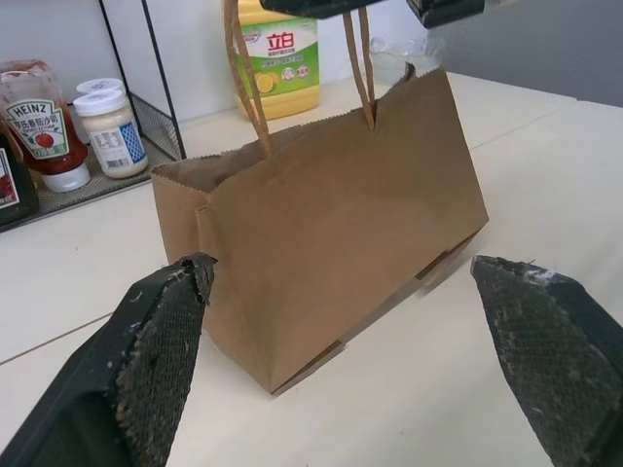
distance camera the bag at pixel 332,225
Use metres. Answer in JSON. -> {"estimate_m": 0.226}
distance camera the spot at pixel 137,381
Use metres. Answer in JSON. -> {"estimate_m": 0.061}
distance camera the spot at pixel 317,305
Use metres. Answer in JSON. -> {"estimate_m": 0.236}
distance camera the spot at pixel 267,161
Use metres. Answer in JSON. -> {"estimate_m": 0.193}
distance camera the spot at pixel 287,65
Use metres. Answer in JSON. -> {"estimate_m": 0.611}
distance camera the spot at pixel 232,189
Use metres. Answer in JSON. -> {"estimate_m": 0.183}
